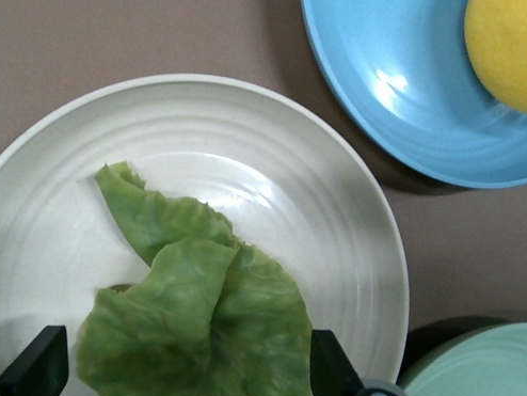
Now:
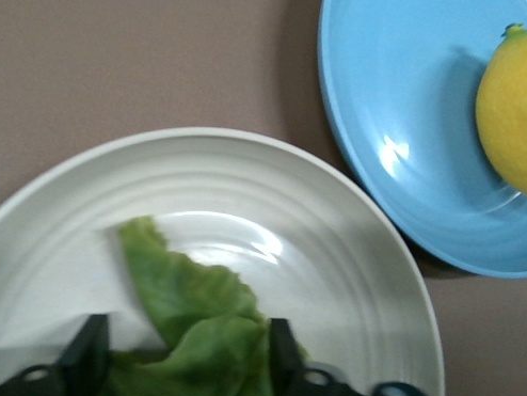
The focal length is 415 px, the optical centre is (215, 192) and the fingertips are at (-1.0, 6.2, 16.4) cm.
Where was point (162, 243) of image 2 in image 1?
[140, 184]
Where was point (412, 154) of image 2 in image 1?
[401, 79]
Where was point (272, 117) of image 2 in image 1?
[263, 57]
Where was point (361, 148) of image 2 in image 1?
[348, 80]
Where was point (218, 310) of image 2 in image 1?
[192, 236]
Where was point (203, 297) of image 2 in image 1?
[176, 226]
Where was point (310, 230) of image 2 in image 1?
[287, 166]
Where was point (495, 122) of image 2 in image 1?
[480, 40]
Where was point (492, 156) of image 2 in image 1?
[480, 74]
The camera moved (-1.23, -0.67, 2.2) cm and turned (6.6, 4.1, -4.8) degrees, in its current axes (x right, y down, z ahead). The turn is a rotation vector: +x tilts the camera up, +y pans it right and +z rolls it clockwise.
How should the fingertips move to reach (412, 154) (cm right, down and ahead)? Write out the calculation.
In image 1: (401, 79)
Lens distortion: small
Corrected for the turn = (401, 79) rotated by (-6.6, -4.1, 4.8) degrees = (369, 145)
Shift in x = 369 - 412 = -43 px
Pixels from centre = 369 - 215 = 154 px
Depth = (focal length × move right - pixels from centre × move ahead) / shift = (415 × (-1.23) - 154 × 2.2) / (-43) = (-510.45 - 338.8) / (-43) = -849.25 / (-43) = 19.8 cm
Right of the camera = (x - centre x) × depth / focal length = (412 - 215) × 19.8 / 415 = 9.4 cm
Down from the camera = (y - centre y) × depth / focal length = (154 - 192) × 19.8 / 415 = -1.8 cm
From the fingertips = (right, down, depth) - fingertips = (9.4, -1.8, 19.8) - (-1.0, 6.2, 16.4) = (10.4, -8.0, 3.4) cm
Between the fingers? no
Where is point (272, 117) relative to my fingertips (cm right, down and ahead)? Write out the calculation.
In image 1: (263, 57)
Lens distortion: small
Corrected for the turn = (263, 57) rotated by (-6.6, -4.1, 4.8) degrees = (241, 112)
Shift in x = 241 - 272 = -31 px
Pixels from centre = 241 - 215 = 26 px
Depth = (focal length × move right - pixels from centre × move ahead) / shift = (415 × (-1.23) - 26 × 2.2) / (-31) = (-510.45 - 57.2) / (-31) = -567.65 / (-31) = 18.3 cm
Right of the camera = (x - centre x) × depth / focal length = (272 - 215) × 18.3 / 415 = 2.5 cm
Down from the camera = (y - centre y) × depth / focal length = (117 - 192) × 18.3 / 415 = -3.3 cm
From the fingertips = (right, down, depth) - fingertips = (2.5, -3.3, 18.3) - (-1.0, 6.2, 16.4) = (3.5, -9.5, 1.9) cm
Between the fingers? no
